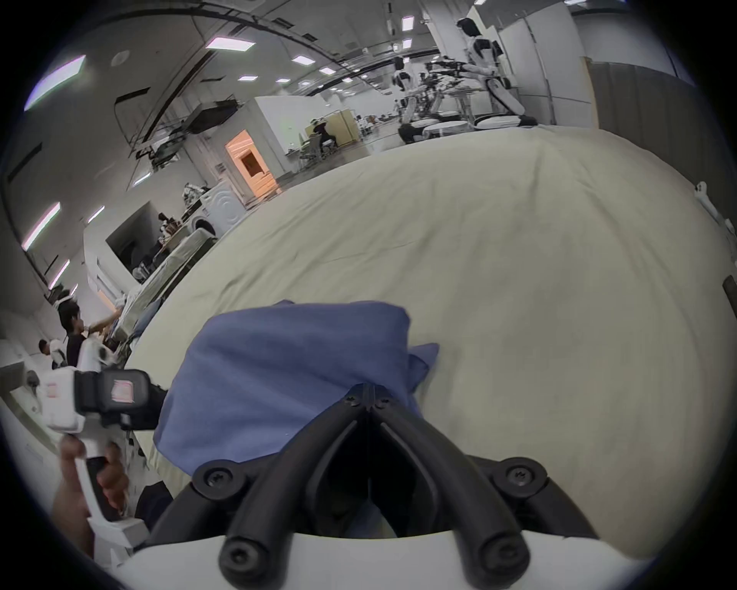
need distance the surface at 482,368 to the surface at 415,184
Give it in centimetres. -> 36 cm
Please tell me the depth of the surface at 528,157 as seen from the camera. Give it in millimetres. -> 317 mm
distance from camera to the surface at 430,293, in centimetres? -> 18 cm
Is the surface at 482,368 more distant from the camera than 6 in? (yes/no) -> No
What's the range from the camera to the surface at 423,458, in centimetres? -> 6 cm
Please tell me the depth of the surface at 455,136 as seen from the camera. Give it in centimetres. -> 66 cm
